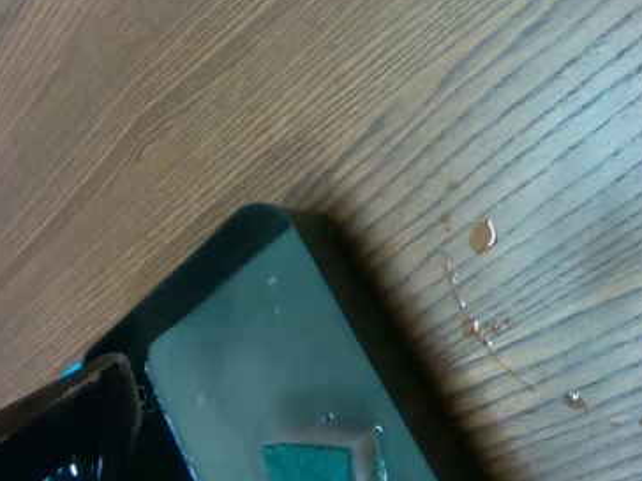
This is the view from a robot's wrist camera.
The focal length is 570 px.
Which way must you shift to be aligned with the green sponge: left or right? left
For pointing straight at the green sponge, is the needed shift up or down in the camera frame? down
From the tips of the fingers, how far forward along the approach axis is the green sponge? 4.4 inches
